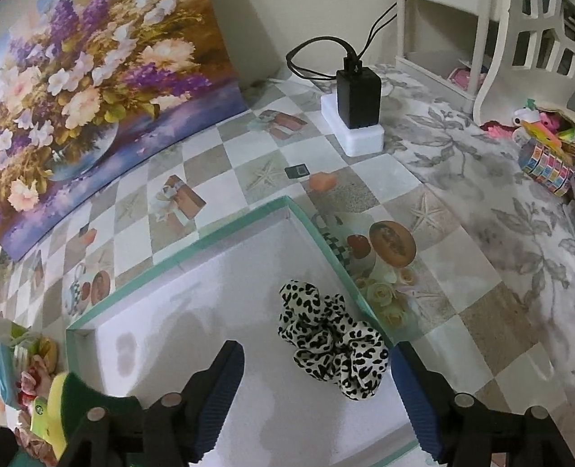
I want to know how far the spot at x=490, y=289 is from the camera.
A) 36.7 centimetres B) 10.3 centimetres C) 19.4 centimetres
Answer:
C)
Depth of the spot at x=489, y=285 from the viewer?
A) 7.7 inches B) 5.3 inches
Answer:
A)
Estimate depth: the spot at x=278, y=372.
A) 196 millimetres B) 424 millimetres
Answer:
A)
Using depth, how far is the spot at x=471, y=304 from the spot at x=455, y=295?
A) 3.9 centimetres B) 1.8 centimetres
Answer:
B)
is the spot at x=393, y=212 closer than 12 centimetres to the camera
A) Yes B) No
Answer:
B)
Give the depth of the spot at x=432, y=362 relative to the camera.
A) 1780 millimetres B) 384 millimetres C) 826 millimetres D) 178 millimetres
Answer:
D)
